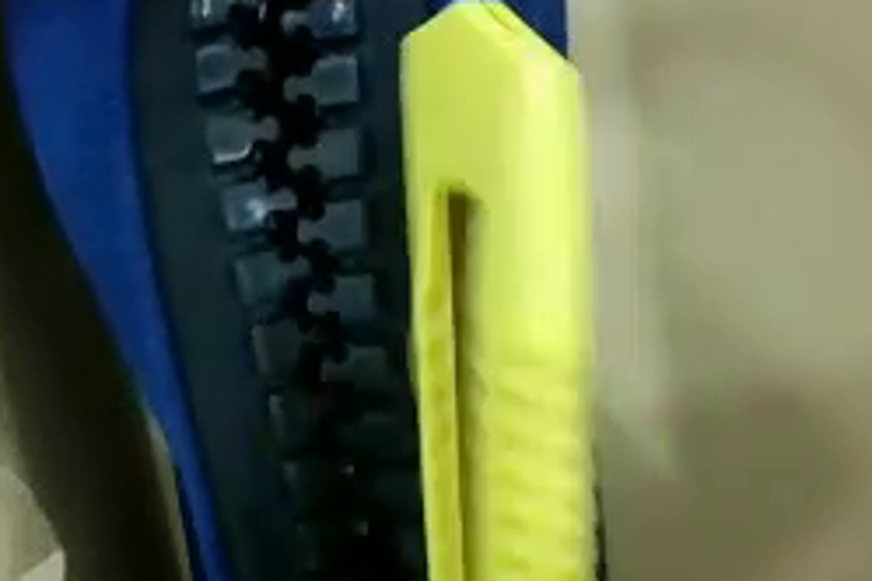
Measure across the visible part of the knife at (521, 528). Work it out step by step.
Actual size ≈ 1.5 cm
Edge pixels: (425, 532), (593, 526)
Size in pixels = √((593 − 425)² + (532 − 526)²) = 168 px
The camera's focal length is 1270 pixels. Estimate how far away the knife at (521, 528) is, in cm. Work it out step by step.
Distance = focal length × actual size / size in pixels = 1270 × 1.5 / 168 = 11.3 cm
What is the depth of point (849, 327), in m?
0.252
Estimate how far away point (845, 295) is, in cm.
25.0
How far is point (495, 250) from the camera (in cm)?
10.7
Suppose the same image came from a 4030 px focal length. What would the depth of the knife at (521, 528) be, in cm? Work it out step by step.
Distance = focal length × actual size / size in pixels = 4030 × 1.5 / 168 = 36.0 cm
